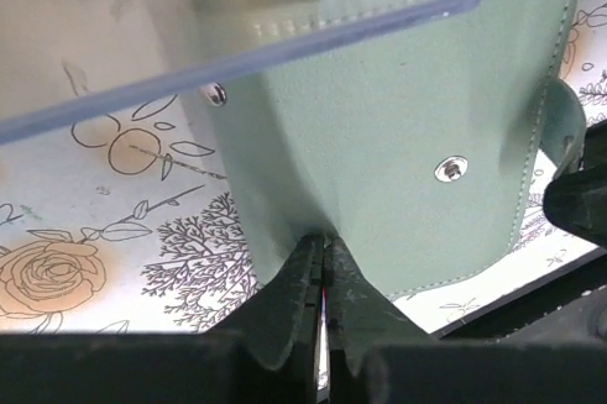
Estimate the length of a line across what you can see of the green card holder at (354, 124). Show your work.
Real size ~ 9.1 cm
Edge pixels: (241, 224), (568, 88)
Size in the image = sqrt((568 - 241)**2 + (224 - 88)**2) = 354 px
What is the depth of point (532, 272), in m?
0.229
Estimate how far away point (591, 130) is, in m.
0.136
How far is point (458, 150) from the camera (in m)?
0.136
